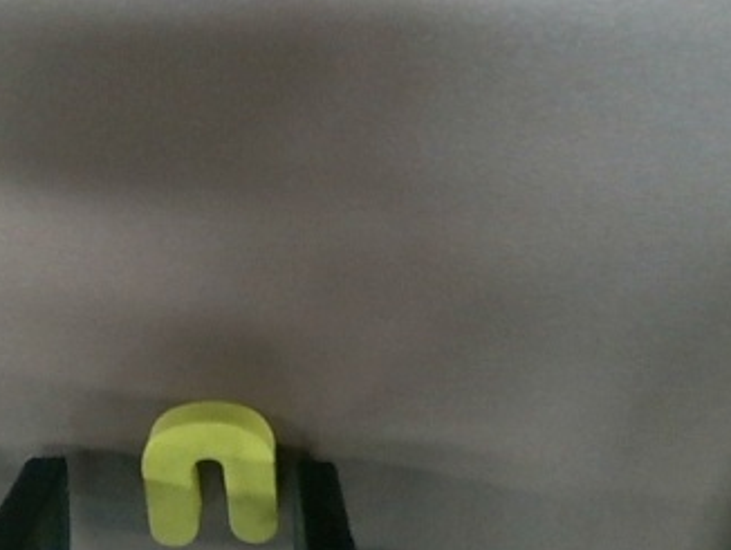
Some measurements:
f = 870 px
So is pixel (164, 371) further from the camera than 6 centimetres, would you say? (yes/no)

Yes

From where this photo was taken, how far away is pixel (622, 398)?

The camera is 16.0 centimetres from pixel (622, 398).

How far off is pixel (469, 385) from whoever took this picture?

Pixel (469, 385) sits about 15.7 centimetres away.

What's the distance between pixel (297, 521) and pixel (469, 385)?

It comes to 3.8 centimetres.

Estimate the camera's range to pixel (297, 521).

Close to 15.0 centimetres.

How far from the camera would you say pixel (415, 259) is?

Pixel (415, 259) sits about 14.9 centimetres away.

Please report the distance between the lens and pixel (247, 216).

Maybe 14.4 centimetres.

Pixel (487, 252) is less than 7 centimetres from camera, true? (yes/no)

No

